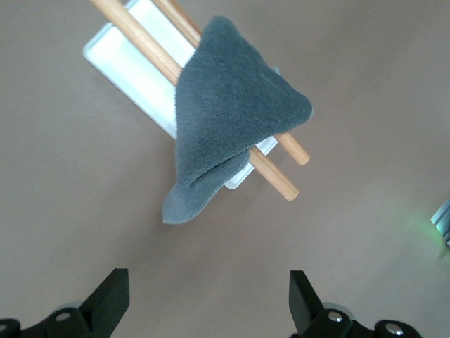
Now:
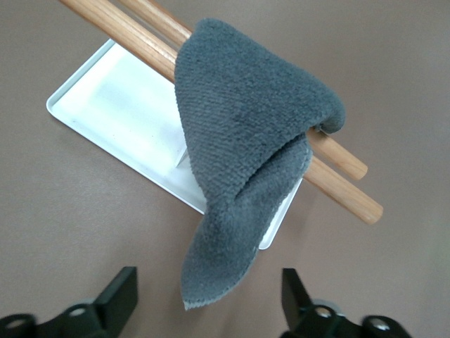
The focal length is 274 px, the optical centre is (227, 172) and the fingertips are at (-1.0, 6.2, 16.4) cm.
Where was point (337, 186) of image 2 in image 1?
[270, 175]
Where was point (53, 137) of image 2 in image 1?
[87, 77]
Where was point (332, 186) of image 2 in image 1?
[267, 174]
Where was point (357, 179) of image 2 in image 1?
[300, 165]
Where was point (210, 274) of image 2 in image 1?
[176, 212]
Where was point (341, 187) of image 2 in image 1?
[273, 176]
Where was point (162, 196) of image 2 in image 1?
[164, 136]
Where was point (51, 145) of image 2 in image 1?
[86, 83]
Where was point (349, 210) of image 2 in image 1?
[277, 190]
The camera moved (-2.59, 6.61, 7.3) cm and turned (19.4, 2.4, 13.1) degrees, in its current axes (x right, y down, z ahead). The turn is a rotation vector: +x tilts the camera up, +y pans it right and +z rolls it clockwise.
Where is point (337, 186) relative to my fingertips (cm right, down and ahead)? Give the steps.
Match in image 1: (270, 175)
Lens distortion: small
Corrected for the turn = (270, 175) rotated by (-19.4, -2.4, -13.1) degrees = (271, 261)
Shift in y = 261 - 186 = 75 px
Pixels from centre = 261 - 172 = 89 px
Depth = (focal length * move down - pixels from centre * move ahead) / shift = (274 * 6.61 - 89 * 7.3) / 75 = (1811.14 - 649.7) / 75 = 1161.44 / 75 = 15.5 cm
Right of the camera = (x - centre x) * depth / focal length = (337 - 227) * 15.5 / 274 = 6.2 cm
Down from the camera = (y - centre y) * depth / focal length = (186 - 172) * 15.5 / 274 = 0.8 cm
Offset = (right, down, depth) - fingertips = (6.2, 0.8, 15.5) - (-1.0, 6.2, 16.4) = (7.2, -5.4, -0.9) cm
If I closed now, would that point be between the fingertips? no
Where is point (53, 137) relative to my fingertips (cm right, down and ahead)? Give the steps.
Match in image 1: (87, 77)
Lens distortion: small
Corrected for the turn = (87, 77) rotated by (-19.4, -2.4, -13.1) degrees = (71, 206)
Shift in y = 206 - 137 = 69 px
Pixels from centre = 206 - 172 = 34 px
Depth = (focal length * move down - pixels from centre * move ahead) / shift = (274 * 6.61 - 34 * 7.3) / 69 = (1811.14 - 248.2) / 69 = 1562.94 / 69 = 22.7 cm
Right of the camera ≈ -14.7 cm
Down from the camera ≈ -2.9 cm
Offset = (right, down, depth) - fingertips = (-14.7, -2.9, 22.7) - (-1.0, 6.2, 16.4) = (-13.7, -9.1, 6.3) cm
If I closed now, would that point be between the fingertips? no
